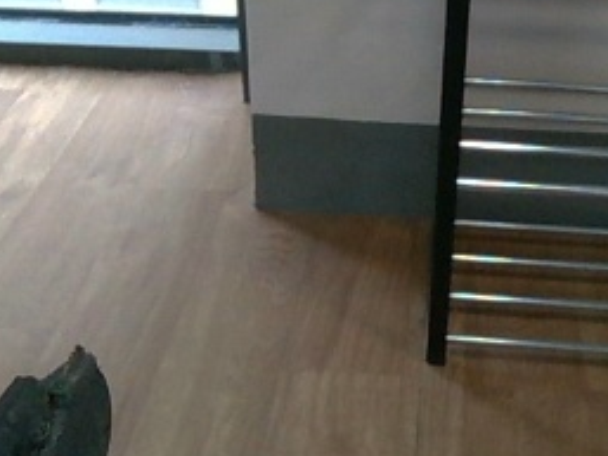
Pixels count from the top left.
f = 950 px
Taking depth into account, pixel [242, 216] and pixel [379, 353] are 26.9 centimetres apart.
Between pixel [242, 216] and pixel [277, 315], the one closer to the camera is pixel [277, 315].
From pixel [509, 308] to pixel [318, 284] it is 18.6 centimetres.
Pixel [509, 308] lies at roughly 87.4 centimetres from the camera.
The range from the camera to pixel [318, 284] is 92.5 centimetres.
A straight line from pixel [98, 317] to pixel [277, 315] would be 16.9 centimetres long.
